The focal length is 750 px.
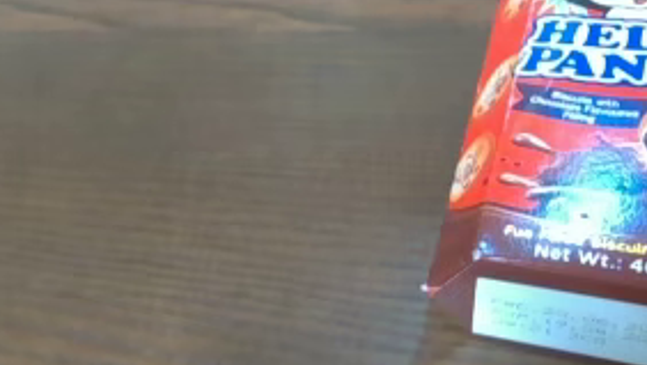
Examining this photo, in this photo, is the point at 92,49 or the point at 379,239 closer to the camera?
the point at 379,239

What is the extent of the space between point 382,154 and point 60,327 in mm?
123

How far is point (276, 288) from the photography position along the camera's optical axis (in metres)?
0.233

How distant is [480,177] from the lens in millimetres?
207

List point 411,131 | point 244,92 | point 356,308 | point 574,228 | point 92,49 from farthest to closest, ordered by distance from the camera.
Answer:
point 92,49 > point 244,92 > point 411,131 > point 356,308 > point 574,228

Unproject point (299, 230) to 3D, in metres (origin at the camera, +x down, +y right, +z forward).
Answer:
(0.016, -0.008, 0.246)

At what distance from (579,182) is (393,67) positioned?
0.362ft

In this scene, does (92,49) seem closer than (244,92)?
No

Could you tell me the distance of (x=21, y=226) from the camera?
25.9 cm

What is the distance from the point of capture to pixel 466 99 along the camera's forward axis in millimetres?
277

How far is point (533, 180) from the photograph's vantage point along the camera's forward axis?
0.652 ft

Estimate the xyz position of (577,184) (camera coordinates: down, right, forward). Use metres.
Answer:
(0.001, 0.062, 0.196)

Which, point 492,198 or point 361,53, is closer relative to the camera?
point 492,198

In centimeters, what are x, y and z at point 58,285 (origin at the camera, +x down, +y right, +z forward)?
(3.4, -8.9, 24.0)

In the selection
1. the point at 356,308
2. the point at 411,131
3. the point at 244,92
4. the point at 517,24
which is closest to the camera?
the point at 356,308

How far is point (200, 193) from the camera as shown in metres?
0.260

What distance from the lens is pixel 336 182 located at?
257 millimetres

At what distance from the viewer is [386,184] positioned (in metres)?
0.255

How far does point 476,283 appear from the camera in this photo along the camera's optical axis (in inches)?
7.64

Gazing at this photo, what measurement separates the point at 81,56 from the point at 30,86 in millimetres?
25

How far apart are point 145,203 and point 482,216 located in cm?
12.2

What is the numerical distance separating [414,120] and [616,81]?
0.240ft

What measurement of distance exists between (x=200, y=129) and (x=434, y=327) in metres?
0.117
